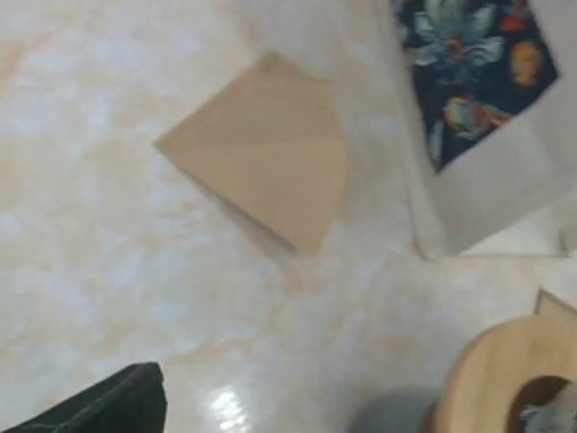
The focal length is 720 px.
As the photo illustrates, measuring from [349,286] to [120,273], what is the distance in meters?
0.145

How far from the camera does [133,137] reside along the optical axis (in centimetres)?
44.9

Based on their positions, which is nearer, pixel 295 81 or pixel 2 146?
pixel 2 146

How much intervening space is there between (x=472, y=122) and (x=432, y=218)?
77 mm

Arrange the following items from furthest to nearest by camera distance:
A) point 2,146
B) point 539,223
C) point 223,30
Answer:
point 539,223, point 223,30, point 2,146

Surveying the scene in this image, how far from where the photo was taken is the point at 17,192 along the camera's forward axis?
0.412m

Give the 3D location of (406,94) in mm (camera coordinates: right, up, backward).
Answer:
(86, 87, -528)

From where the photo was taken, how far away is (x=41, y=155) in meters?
0.424

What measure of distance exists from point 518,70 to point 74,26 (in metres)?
0.267

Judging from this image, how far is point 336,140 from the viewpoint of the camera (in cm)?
45.4

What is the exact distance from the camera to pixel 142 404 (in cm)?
13.7

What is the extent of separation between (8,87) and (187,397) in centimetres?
20.1

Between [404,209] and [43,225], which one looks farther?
[404,209]

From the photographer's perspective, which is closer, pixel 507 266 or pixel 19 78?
pixel 19 78

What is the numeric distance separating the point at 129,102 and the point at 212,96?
5.4cm

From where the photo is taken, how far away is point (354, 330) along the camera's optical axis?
0.459 m

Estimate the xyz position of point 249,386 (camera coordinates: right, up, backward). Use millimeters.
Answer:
(-22, -100, -420)

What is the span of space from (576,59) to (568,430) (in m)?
0.197

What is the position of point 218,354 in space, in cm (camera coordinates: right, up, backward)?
(-4.0, -8.1, -42.0)

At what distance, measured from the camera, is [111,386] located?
0.132 meters

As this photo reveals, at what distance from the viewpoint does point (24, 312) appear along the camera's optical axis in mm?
390

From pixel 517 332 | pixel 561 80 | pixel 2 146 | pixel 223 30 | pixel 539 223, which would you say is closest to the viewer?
pixel 517 332

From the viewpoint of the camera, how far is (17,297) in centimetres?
39.1
